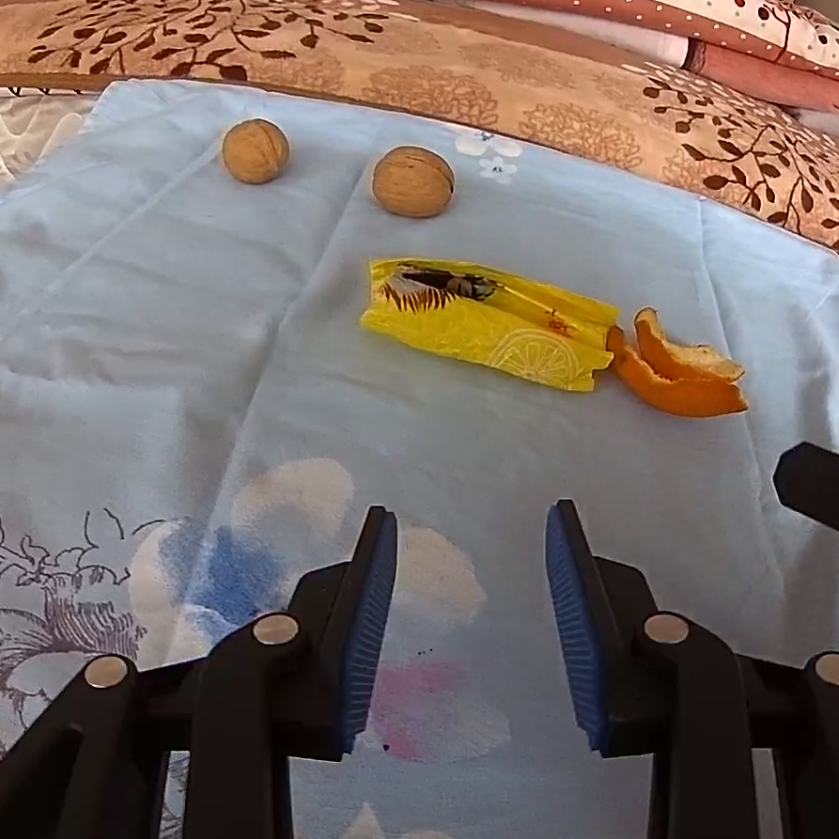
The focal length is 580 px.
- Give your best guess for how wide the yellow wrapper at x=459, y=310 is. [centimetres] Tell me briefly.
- The yellow wrapper at x=459, y=310 is roughly 3.4cm across.
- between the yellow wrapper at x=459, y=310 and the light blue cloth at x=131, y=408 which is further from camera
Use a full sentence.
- Given the yellow wrapper at x=459, y=310 and the light blue cloth at x=131, y=408, the farther one from the lens is the yellow wrapper.
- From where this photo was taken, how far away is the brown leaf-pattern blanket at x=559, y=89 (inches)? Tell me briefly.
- The depth of the brown leaf-pattern blanket at x=559, y=89 is 17.9in.
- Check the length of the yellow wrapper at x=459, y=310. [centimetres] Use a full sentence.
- The maximum extent of the yellow wrapper at x=459, y=310 is roughly 9.1cm.
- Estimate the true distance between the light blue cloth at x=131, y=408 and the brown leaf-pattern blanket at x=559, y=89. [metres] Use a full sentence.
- Going straight from the light blue cloth at x=131, y=408 to the brown leaf-pattern blanket at x=559, y=89 covers 0.429m.
